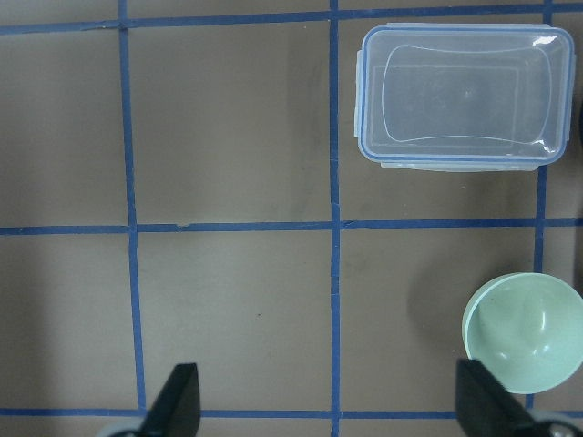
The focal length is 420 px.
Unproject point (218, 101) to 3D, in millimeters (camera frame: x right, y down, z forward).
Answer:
(-87, -136, 493)

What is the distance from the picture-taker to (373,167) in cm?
49.4

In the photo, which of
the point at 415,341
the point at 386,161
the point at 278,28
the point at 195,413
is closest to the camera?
the point at 195,413

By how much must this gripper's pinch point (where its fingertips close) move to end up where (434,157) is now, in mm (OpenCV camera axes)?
(125, -118, 252)

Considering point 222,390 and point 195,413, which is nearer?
point 195,413

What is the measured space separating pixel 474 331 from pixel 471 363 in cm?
39.3

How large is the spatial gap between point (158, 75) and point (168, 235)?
18.8 cm

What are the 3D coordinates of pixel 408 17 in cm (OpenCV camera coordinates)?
(12.9, -22.6, 47.6)

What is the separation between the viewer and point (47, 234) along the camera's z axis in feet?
1.70

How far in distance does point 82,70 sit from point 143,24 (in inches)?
3.57

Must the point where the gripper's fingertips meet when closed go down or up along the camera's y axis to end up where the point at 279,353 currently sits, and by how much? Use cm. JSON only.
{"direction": "down", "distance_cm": 10.9}

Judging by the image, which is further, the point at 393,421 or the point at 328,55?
the point at 393,421

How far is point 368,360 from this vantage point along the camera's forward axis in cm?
51.8

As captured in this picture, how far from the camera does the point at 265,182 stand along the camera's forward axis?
50.0cm

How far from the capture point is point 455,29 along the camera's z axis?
40.0cm

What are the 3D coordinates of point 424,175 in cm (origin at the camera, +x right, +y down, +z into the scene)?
(15.2, -5.0, 49.2)

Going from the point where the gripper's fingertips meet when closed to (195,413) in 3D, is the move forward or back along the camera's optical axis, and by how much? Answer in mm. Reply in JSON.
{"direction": "back", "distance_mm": 20}

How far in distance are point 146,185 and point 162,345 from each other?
7.85 inches

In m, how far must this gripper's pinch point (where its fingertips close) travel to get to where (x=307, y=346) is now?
0.37

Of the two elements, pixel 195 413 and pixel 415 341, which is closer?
pixel 195 413

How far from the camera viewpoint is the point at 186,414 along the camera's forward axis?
0.13 m

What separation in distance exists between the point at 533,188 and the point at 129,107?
47.9 cm

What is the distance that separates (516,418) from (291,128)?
41.8 centimetres

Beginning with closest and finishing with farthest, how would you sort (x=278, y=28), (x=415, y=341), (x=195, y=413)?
(x=195, y=413), (x=278, y=28), (x=415, y=341)

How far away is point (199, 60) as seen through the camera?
0.49 metres

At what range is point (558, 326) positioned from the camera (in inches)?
18.84

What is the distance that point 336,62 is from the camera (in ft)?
1.58
